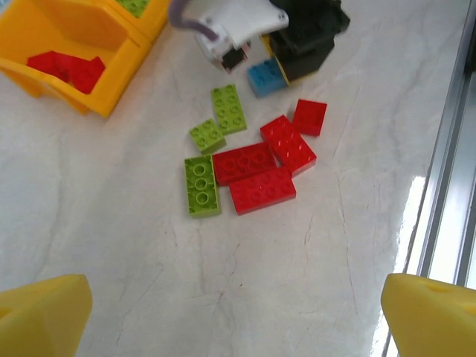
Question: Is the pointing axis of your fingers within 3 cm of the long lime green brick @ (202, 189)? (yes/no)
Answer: no

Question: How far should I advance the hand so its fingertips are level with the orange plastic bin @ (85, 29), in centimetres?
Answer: approx. 38.5 cm

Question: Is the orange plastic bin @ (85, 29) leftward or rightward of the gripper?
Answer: left

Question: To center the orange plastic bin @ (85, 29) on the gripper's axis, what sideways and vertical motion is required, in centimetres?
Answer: 20.7 cm to the left; 8.4 cm up

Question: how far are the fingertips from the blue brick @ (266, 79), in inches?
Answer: approx. 11.5 in

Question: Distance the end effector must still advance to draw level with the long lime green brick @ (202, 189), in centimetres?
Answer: approx. 20.3 cm

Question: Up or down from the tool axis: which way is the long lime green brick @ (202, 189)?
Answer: down

